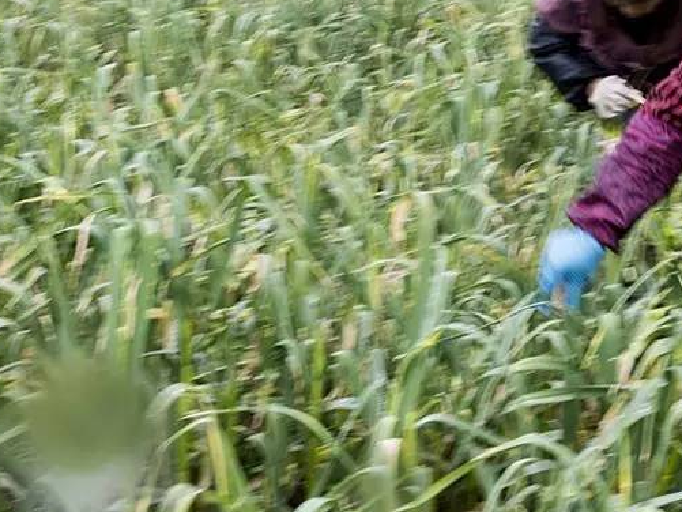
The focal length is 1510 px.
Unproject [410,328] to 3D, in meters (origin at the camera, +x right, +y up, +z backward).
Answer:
(0.10, -0.10, -2.17)

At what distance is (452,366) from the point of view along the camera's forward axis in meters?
2.20

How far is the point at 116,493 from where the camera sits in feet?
6.39

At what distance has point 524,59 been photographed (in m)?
4.79

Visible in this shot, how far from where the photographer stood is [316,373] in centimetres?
221

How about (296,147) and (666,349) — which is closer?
(666,349)

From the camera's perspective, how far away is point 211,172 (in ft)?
10.6

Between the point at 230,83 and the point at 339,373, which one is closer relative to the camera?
the point at 339,373

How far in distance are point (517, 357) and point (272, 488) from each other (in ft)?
1.51

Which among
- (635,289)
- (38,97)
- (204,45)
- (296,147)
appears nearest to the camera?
(635,289)

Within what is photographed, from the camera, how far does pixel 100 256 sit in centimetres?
261

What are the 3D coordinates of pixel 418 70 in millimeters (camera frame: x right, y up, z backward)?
(229, 546, -4451)

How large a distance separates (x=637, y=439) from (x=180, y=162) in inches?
61.8

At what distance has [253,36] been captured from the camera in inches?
200

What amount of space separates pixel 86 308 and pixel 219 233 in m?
0.31

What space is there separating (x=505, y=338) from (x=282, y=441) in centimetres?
36

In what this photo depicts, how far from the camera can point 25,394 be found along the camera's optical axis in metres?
2.09

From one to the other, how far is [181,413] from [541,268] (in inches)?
26.1

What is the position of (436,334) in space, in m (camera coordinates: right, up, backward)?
(0.13, -0.11, -2.06)

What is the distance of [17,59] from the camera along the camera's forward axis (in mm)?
4689

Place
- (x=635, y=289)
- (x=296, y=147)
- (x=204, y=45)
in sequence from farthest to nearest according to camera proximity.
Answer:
(x=204, y=45), (x=296, y=147), (x=635, y=289)

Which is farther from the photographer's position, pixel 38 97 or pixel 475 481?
pixel 38 97

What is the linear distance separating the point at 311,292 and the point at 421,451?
0.40 metres
